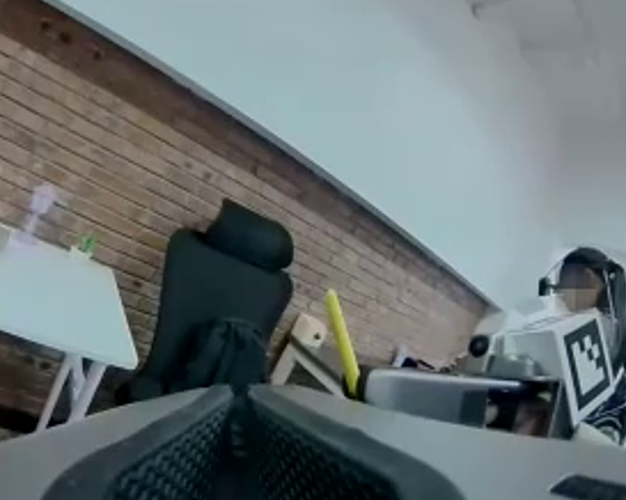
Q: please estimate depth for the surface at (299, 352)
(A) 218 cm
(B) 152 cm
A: (B)
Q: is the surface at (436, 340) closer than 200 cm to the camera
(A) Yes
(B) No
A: (B)
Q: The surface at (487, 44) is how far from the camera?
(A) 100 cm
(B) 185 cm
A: (B)
